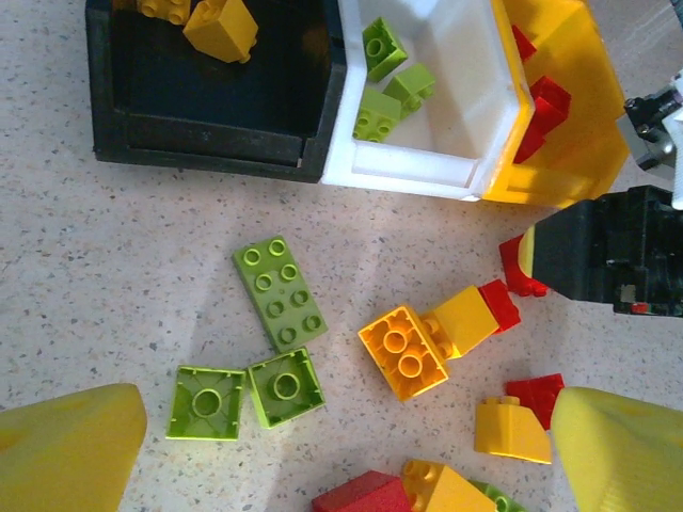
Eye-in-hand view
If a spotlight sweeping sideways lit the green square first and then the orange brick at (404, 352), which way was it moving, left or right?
right

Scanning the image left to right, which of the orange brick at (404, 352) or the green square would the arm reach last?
the orange brick

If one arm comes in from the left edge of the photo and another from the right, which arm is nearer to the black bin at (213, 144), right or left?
left

